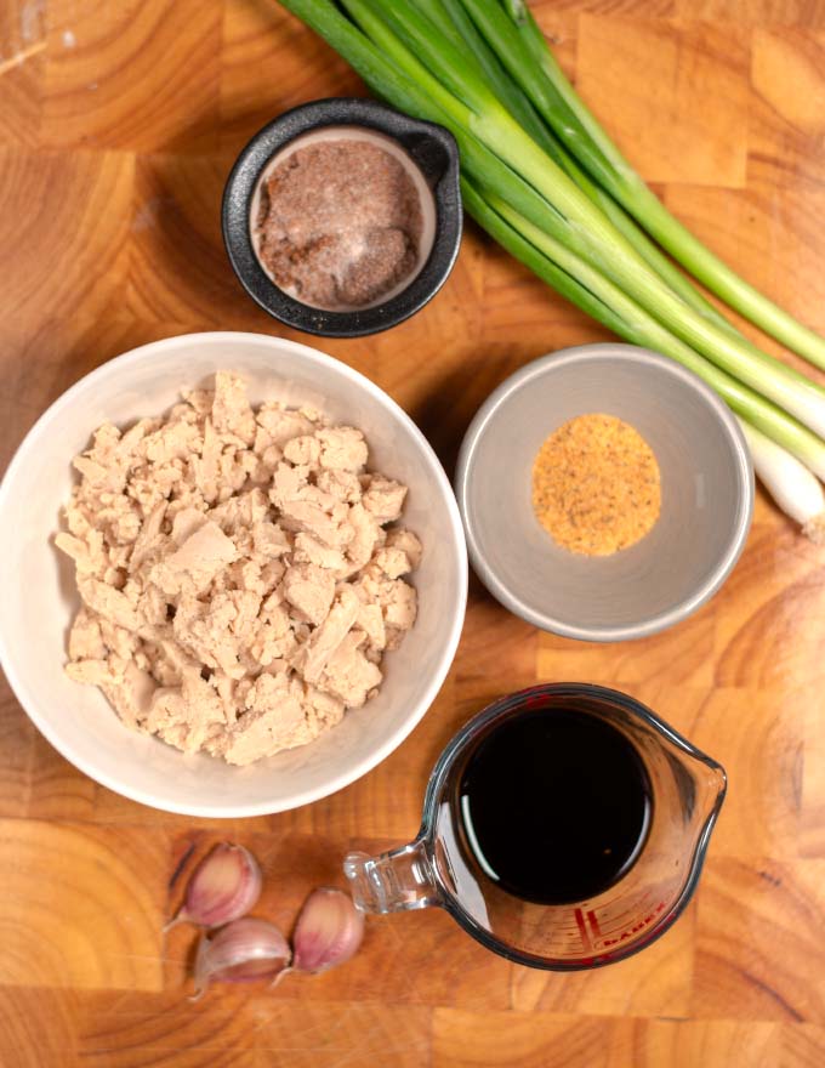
Tell me how far into the scene the black ceramic bowl located at (434,182) sits, measured from the camera.

51.0 cm

In the actual world, the crumbled tofu located at (237,572) is how far from the gray ceramic bowl located at (684,503)?

16.8 cm

Please report the distance between the lens and the glass measuring cup.

51.3 cm

Let me know the depth of the crumbled tofu.

47.8 cm

How far does the spot at pixel (518,651) lie from the point of view of this shot?

54.7 cm

Let me know the depth of the spot at pixel (772,823).

55.2 cm

Distance, the black ceramic bowl located at (434,182) to the glass measuring cup located at (573,920)?

25.0 cm

Give the depth of the gray ceramic bowl located at (684,503) relative to the camera.

54.6 cm

